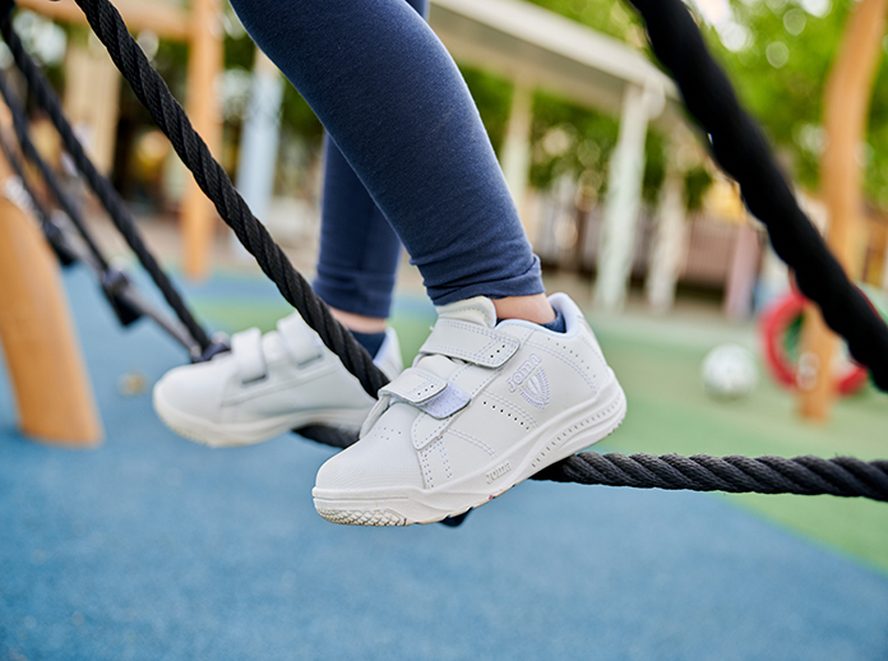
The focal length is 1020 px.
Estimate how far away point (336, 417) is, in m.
0.700
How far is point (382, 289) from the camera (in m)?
0.711
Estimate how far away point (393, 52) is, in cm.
53.6
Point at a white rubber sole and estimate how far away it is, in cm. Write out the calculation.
Location: (485, 477)
Edge pixels: (332, 521), (625, 414)
Apparent span = √((625 − 332)² + (521 − 414)²) = 312 px
Physical span ≈ 17.4 cm
Distance from the camera = focal length × physical span ÷ apparent span = 1020 × 17.4 ÷ 312 = 56.9 cm
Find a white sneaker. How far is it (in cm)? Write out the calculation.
Location: (473, 419)
Edge pixels: (318, 508), (596, 345)
Apparent span = √((596 − 318)² + (508 − 345)²) = 322 px
Physical span ≈ 18.2 cm
Distance from the camera = focal length × physical span ÷ apparent span = 1020 × 18.2 ÷ 322 = 57.7 cm
